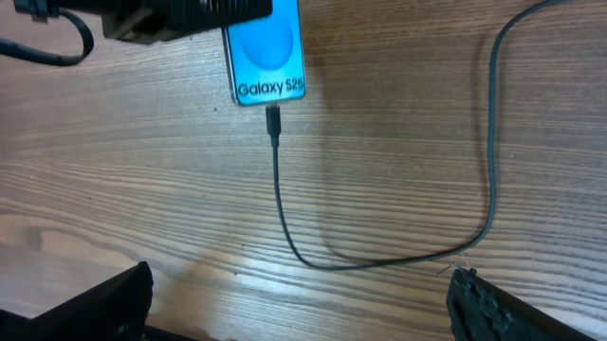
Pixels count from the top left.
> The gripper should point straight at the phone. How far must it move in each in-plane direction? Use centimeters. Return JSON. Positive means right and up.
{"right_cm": -3.0, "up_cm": 6.3}
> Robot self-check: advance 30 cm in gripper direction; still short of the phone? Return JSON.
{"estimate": false}
